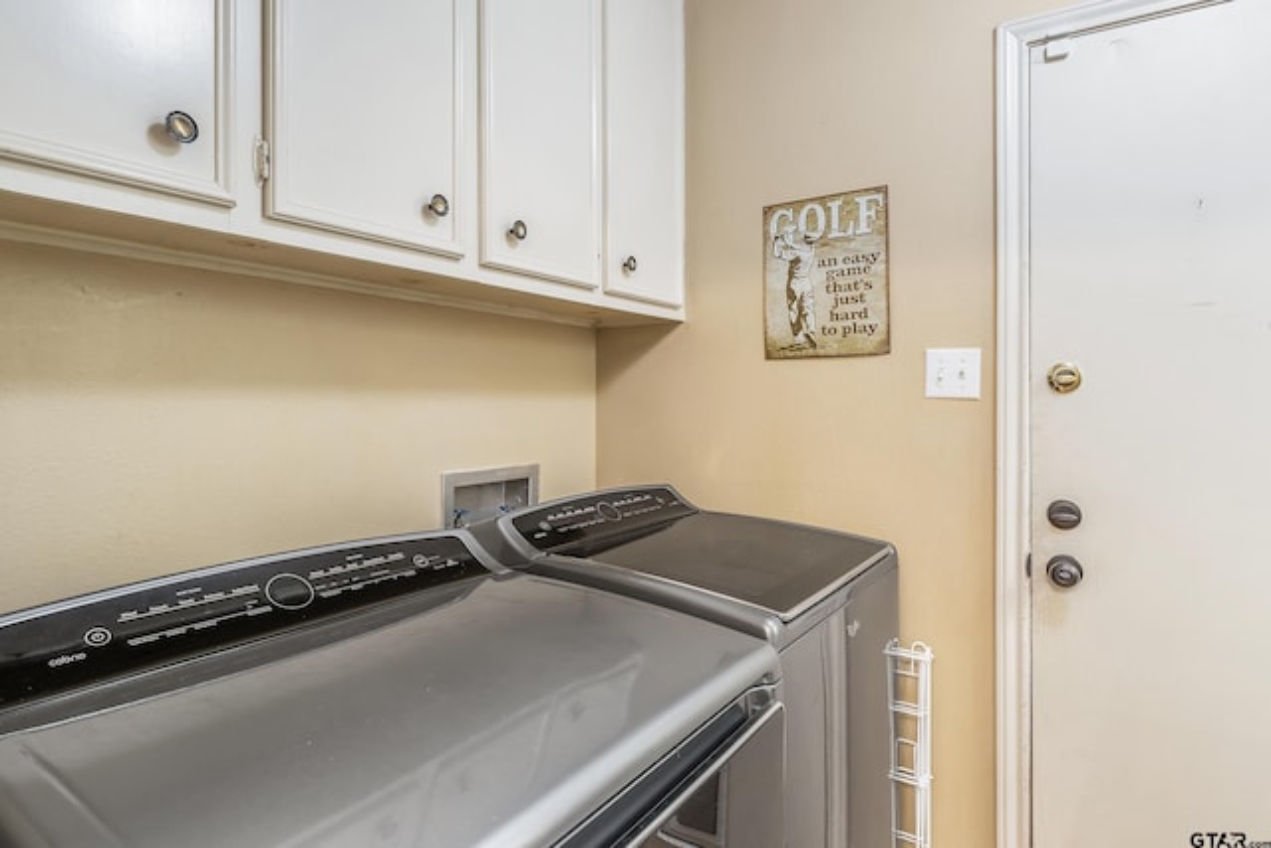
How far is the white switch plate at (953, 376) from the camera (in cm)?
144.0
